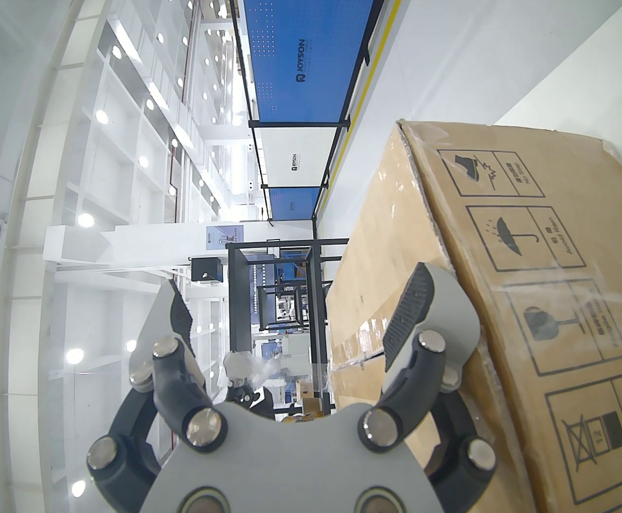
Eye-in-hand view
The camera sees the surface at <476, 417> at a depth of 8 cm.
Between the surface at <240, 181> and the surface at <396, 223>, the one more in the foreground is the surface at <396, 223>.
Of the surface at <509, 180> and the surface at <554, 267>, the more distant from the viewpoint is the surface at <509, 180>.
